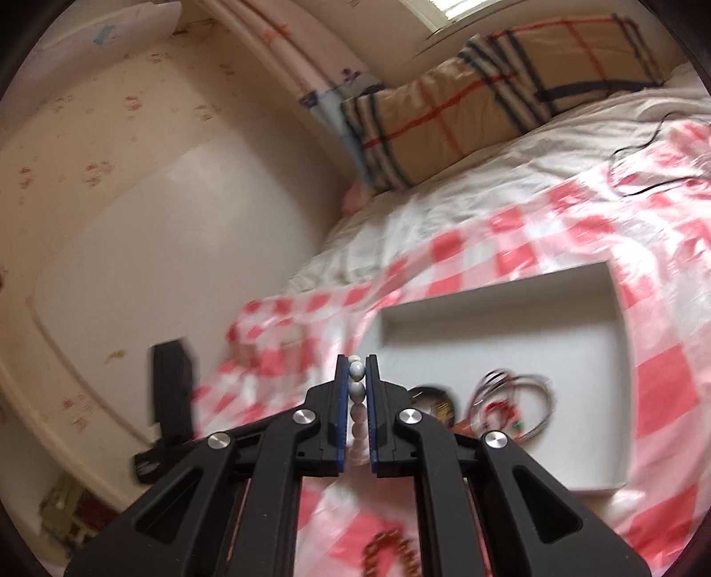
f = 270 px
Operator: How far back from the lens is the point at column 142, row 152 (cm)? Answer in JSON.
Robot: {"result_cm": 62.4}
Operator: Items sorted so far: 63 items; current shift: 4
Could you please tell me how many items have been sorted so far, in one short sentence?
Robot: So far, 63 items have been sorted.
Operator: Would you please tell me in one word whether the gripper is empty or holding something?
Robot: Holding
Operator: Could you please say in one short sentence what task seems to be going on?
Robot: The gripper seems to be moving a string of white beads, perhaps to sort jewellery into a box.
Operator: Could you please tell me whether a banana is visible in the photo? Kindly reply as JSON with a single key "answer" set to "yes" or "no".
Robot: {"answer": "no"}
